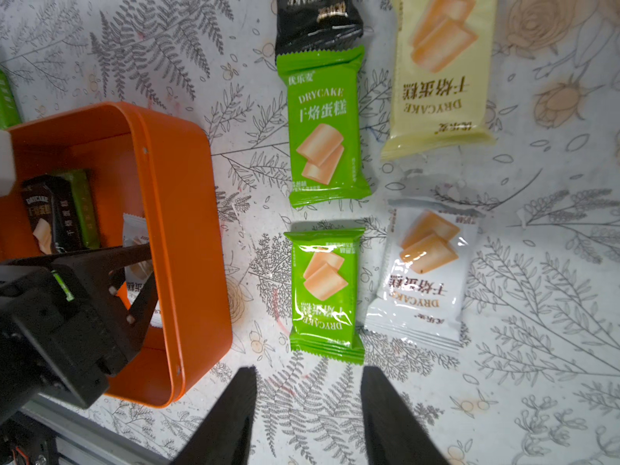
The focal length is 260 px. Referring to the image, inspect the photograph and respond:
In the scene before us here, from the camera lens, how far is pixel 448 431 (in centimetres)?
17.0

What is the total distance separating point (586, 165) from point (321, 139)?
133 millimetres

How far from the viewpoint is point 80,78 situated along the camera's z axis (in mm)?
229

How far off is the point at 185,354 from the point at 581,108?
0.251 meters

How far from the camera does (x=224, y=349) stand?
20.8 cm

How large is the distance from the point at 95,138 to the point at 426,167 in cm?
26.3

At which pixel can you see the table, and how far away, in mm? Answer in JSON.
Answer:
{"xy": [543, 363], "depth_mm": 146}

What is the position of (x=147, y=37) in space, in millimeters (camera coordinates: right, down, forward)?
(-125, -140, 199)

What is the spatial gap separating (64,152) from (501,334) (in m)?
0.378

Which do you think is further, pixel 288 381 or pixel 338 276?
pixel 288 381

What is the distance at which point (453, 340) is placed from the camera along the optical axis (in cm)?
15.4

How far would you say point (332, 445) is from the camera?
0.200 meters

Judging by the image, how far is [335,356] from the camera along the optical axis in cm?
17.2

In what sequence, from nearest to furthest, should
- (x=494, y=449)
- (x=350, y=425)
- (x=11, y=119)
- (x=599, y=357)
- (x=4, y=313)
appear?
1. (x=4, y=313)
2. (x=599, y=357)
3. (x=494, y=449)
4. (x=350, y=425)
5. (x=11, y=119)

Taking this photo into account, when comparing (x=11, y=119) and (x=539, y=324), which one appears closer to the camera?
(x=539, y=324)

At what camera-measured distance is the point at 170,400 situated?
0.166 m

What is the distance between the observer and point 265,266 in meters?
0.196

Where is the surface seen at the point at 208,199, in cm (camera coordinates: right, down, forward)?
(-7.5, -2.3, 19.2)
